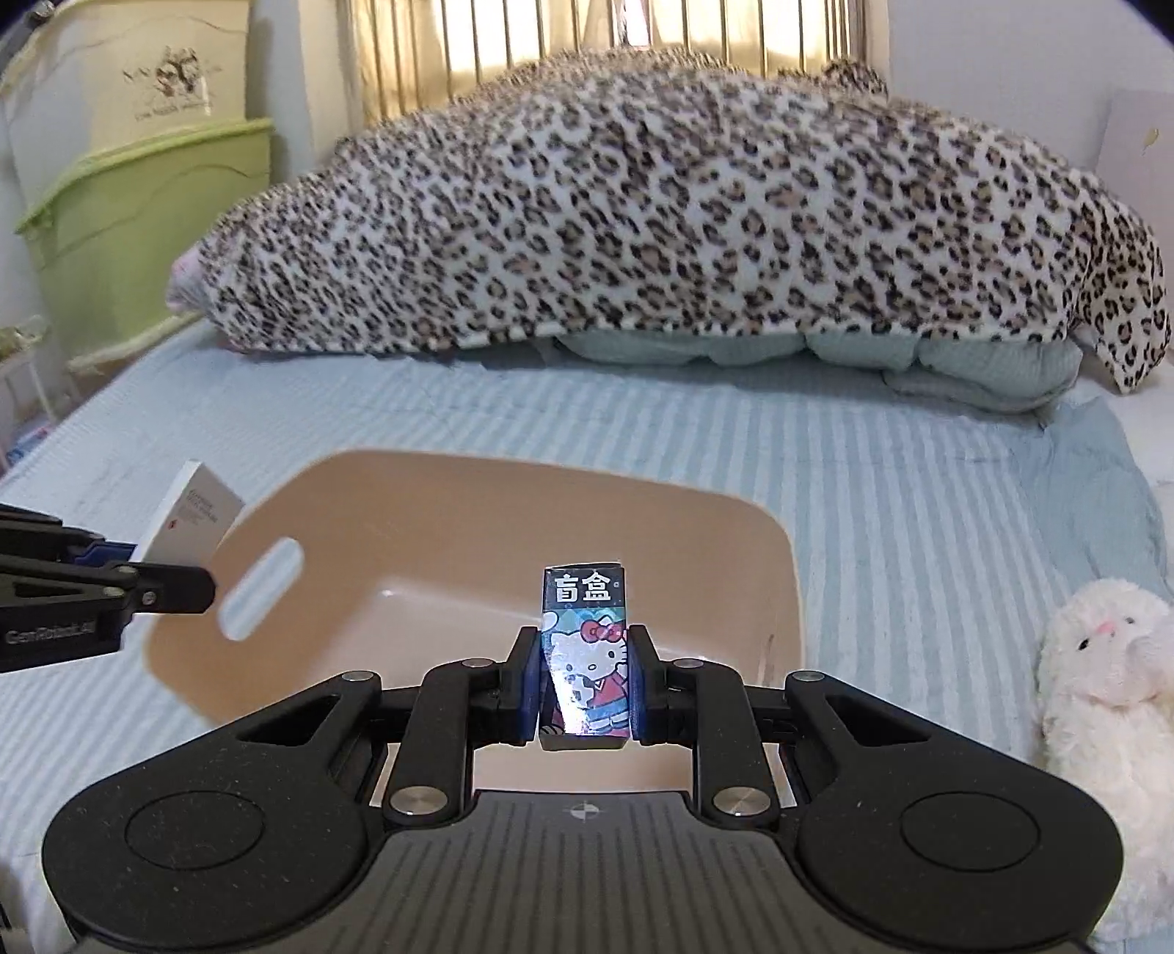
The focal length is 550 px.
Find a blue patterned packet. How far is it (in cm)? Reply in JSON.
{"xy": [585, 621], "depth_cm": 12.5}
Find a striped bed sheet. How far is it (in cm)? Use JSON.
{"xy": [931, 581], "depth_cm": 35.2}
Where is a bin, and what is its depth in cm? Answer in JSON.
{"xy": [177, 197], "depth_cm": 82.3}
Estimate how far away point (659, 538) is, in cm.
30.5
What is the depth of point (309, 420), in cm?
59.4
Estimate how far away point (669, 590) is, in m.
0.322
